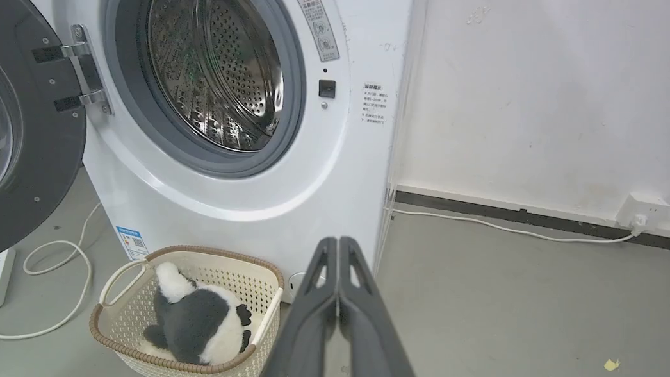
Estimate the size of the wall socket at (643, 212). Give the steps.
Real size ≈ 11.6 cm
Edges: (621, 206), (665, 218)
Size in pixels = √((665 - 621)² + (218 - 206)²) = 46 px
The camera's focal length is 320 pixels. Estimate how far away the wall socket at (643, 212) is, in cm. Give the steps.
Depth = focal length × real size / size in pixels = 320 × 11.6 / 46 = 80.7 cm
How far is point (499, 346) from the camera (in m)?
0.653
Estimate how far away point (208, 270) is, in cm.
65.6
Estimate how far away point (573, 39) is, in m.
0.692
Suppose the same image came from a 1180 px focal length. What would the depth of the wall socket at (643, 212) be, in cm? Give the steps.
Depth = focal length × real size / size in pixels = 1180 × 11.6 / 46 = 297.6 cm
